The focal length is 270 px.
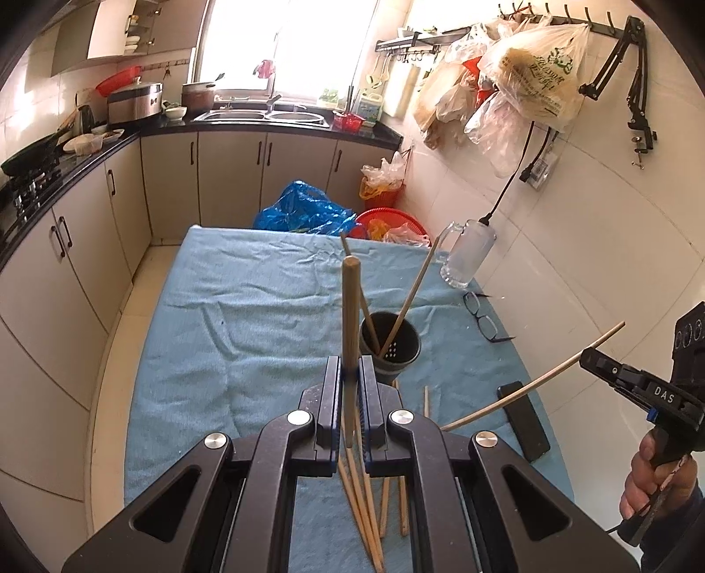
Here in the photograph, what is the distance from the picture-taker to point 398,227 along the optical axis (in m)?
1.05

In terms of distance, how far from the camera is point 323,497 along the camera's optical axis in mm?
250

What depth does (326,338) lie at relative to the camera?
41.9 cm

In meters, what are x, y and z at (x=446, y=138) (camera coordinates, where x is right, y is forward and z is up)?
(0.387, 0.920, 0.631)

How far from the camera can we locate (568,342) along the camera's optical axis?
48.3 centimetres

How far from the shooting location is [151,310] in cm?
109.9

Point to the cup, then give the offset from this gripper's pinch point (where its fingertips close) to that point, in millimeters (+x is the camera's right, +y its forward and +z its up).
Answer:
(394, 349), offset (60, 231, -41)

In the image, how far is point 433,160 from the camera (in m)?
1.02

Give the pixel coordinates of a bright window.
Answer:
(290, 48)

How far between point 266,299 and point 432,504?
428mm

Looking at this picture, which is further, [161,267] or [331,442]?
[161,267]

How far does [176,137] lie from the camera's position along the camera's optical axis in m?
0.99

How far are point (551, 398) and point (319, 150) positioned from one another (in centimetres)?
142.1

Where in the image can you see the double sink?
(264,115)

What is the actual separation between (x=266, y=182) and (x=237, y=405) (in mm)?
1295

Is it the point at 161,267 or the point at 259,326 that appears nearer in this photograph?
the point at 259,326

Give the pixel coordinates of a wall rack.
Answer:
(568,19)

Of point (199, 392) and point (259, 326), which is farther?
point (259, 326)

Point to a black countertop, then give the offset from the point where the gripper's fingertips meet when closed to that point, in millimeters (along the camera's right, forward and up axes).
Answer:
(370, 135), offset (107, 1164, 894)

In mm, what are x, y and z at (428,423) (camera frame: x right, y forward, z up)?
(24, 76, -40)

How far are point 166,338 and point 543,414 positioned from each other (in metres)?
0.68

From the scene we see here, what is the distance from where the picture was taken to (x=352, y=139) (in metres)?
1.25
